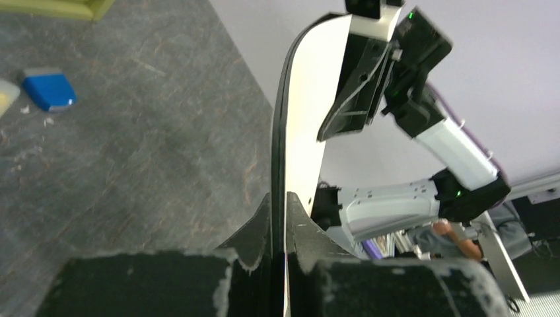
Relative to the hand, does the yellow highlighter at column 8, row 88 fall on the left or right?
Left, judging by the image.

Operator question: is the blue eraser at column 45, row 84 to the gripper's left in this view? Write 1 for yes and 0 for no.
1

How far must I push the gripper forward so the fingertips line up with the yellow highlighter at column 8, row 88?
Close to 19.0 cm.

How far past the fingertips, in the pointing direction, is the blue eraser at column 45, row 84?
Estimated 21.6 cm.

